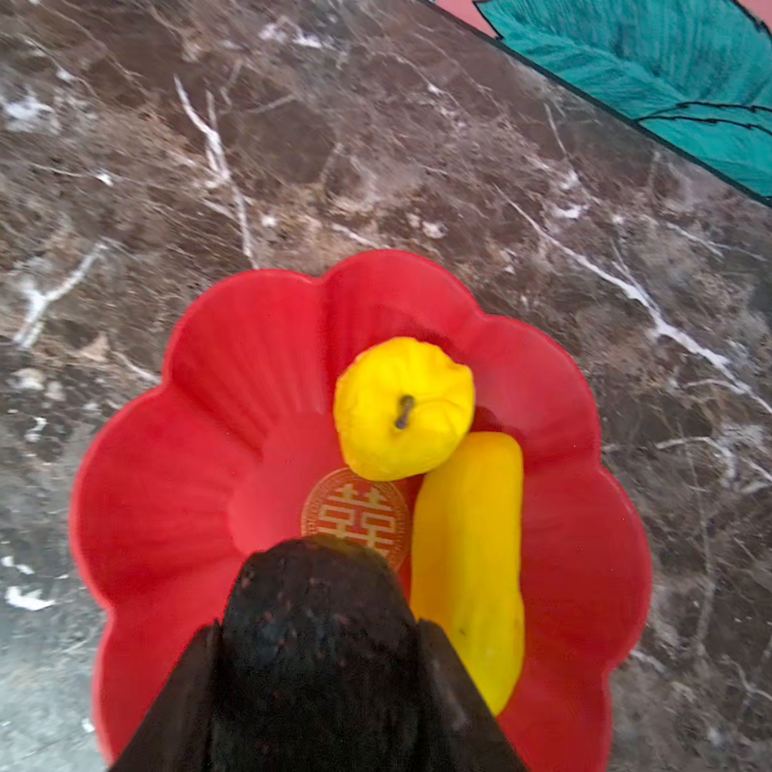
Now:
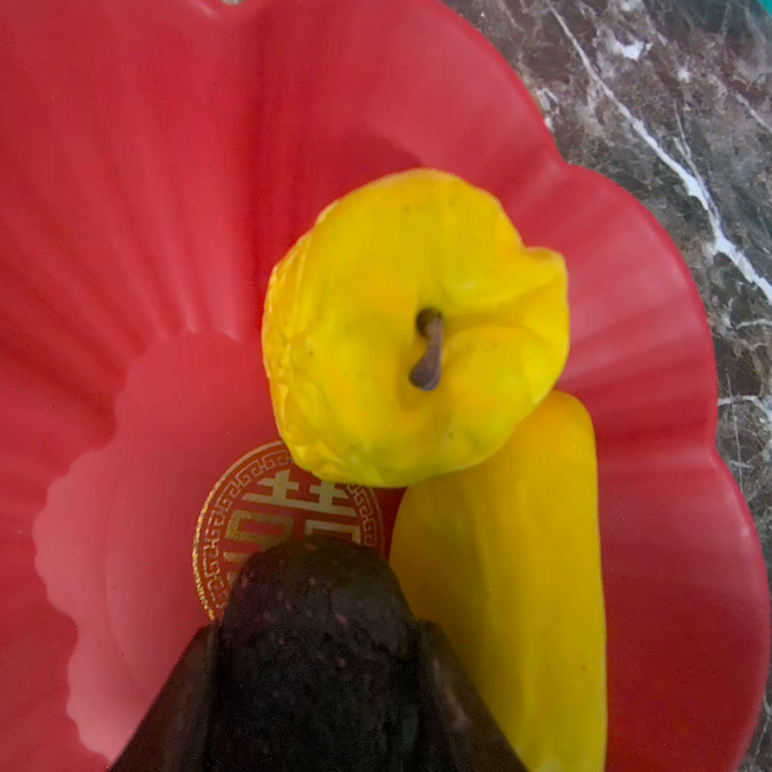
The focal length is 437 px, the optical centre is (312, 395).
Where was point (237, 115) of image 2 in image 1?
[320, 313]
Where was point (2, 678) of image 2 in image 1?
[219, 575]
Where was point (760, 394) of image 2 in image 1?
[713, 435]
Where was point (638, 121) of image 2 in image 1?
[581, 256]
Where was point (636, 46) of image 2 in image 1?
[575, 208]
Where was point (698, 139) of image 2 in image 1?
[635, 259]
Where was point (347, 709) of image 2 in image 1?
moved
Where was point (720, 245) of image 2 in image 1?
[661, 329]
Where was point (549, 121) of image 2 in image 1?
[511, 268]
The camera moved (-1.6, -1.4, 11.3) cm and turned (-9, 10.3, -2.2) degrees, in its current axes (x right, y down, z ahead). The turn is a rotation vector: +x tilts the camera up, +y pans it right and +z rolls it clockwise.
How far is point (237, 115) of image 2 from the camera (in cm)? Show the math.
Match in image 1: (320, 313)
Lens distortion: small, but non-square pixels can throw off triangulation
Estimated depth ≈ 10.0 cm
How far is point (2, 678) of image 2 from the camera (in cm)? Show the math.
Match in image 1: (219, 575)
Lens distortion: small, but non-square pixels can throw off triangulation
Estimated depth ≈ 9.9 cm
